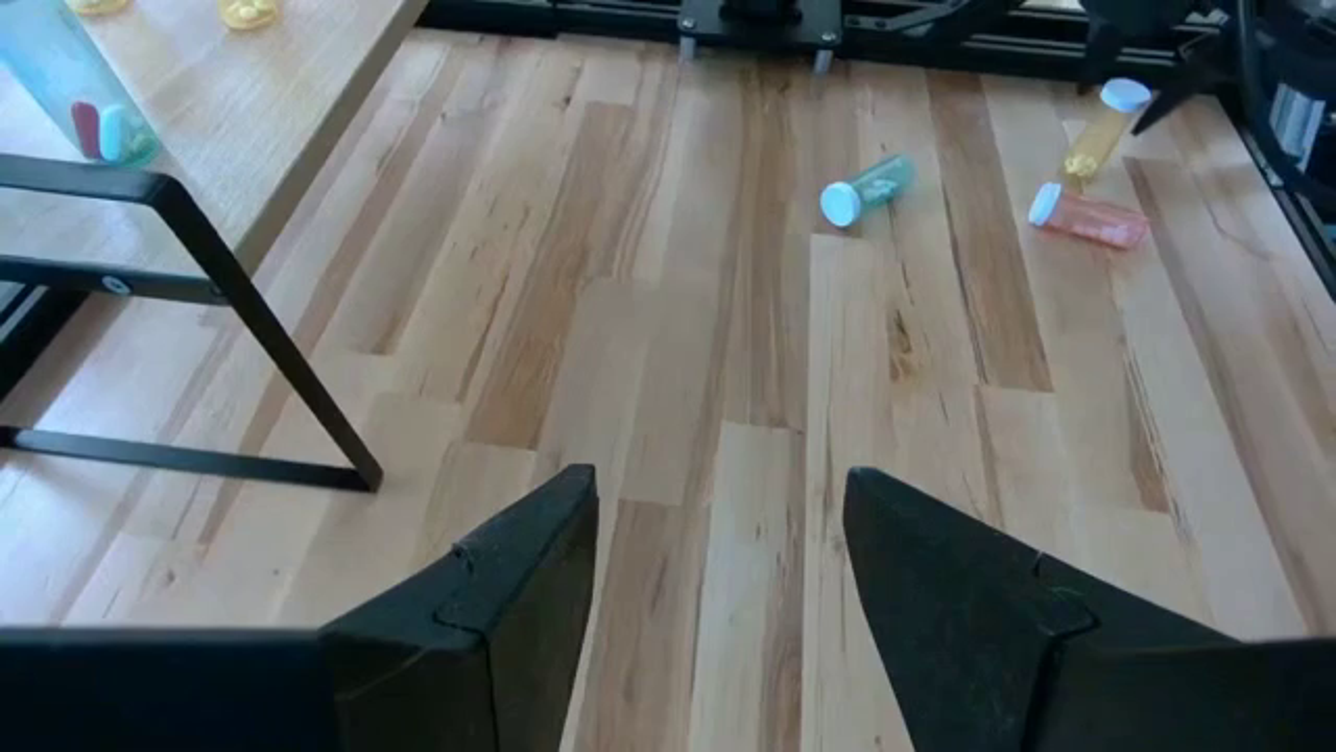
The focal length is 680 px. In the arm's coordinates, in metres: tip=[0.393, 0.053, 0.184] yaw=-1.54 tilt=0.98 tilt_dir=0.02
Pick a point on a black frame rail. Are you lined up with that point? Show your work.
Black frame rail: at (44, 176)
Going straight down, the gripper lands at: (693, 719)
Offset right in the picture ~ -0.170 m
Offset up in the picture ~ 0.093 m
Picture right, in the arm's axes = (cos(yaw), sin(yaw)) = (cos(-1.54), sin(-1.54)) = (0.031, -1.000)
Picture up, in the arm's axes = (-sin(yaw), cos(yaw)) = (1.000, 0.031)
Move = offset right * picture right + offset up * picture up = -0.170 * (0.031, -1.000) + 0.093 * (1.000, 0.031) = (0.088, 0.173) m
Goal = tip + move = (0.393, 0.053) + (0.088, 0.173) = (0.481, 0.226) m
Length of the move = sqrt(0.088**2 + 0.173**2) = 0.194 m
Lined up (within 0.02 m)? 0.194 >= 0.02, so no
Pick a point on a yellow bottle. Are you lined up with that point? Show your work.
Yellow bottle: at (1124, 95)
Going straight down, the gripper lands at: (693, 719)
Offset right in the picture ~ 0.263 m
Offset up in the picture ~ 0.330 m
Picture right, in the arm's axes = (cos(yaw), sin(yaw)) = (cos(-1.54), sin(-1.54)) = (0.031, -1.000)
Picture up, in the arm's axes = (-sin(yaw), cos(yaw)) = (1.000, 0.031)
Move = offset right * picture right + offset up * picture up = 0.263 * (0.031, -1.000) + 0.330 * (1.000, 0.031) = (0.338, -0.253) m
Goal = tip + move = (0.393, 0.053) + (0.338, -0.253) = (0.731, -0.200) m
Length of the move = sqrt(0.338**2 + (-0.253)**2) = 0.422 m
Lined up (within 0.02 m)? 0.422 >= 0.02, so no
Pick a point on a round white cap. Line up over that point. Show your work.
Round white cap: at (1051, 191)
Going straight down, the gripper lands at: (693, 719)
Offset right in the picture ~ 0.223 m
Offset up in the picture ~ 0.289 m
Picture right, in the arm's axes = (cos(yaw), sin(yaw)) = (cos(-1.54), sin(-1.54)) = (0.031, -1.000)
Picture up, in the arm's axes = (-sin(yaw), cos(yaw)) = (1.000, 0.031)
Move = offset right * picture right + offset up * picture up = 0.223 * (0.031, -1.000) + 0.289 * (1.000, 0.031) = (0.296, -0.214) m
Goal = tip + move = (0.393, 0.053) + (0.296, -0.214) = (0.689, -0.161) m
Length of the move = sqrt(0.296**2 + (-0.214)**2) = 0.365 m
Lined up before moving (within 0.02 m)? 0.365 >= 0.02, so no
